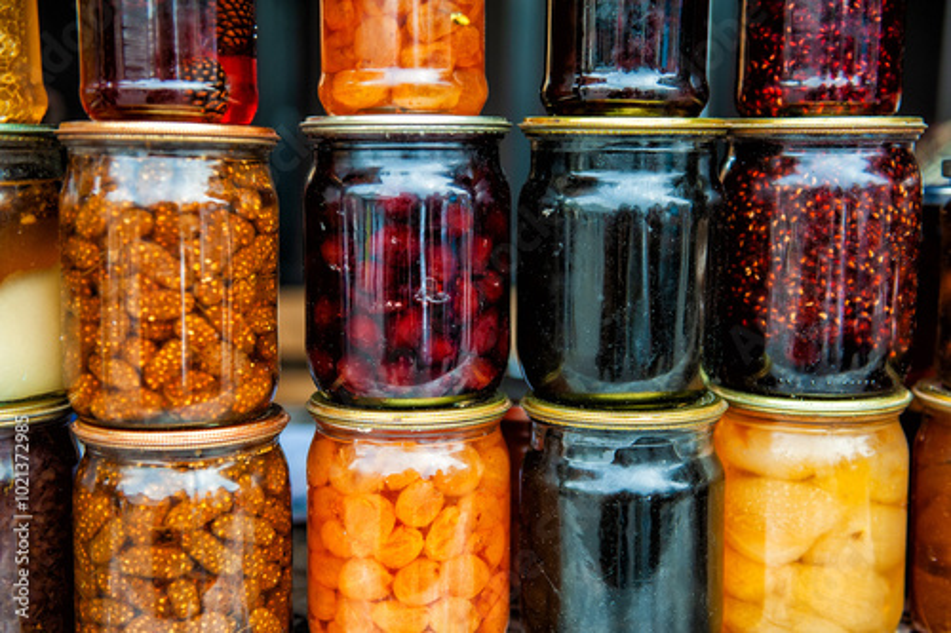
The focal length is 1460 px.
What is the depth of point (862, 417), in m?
0.641
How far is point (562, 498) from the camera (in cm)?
63.5
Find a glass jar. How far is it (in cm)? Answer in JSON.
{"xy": [170, 272], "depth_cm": 59.4}
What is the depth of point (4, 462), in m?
0.625
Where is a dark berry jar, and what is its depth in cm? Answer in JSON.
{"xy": [406, 261], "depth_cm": 60.8}
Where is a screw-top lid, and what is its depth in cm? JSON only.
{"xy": [185, 436], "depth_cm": 59.9}
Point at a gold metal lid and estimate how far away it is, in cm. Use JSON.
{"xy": [166, 134], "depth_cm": 58.9}
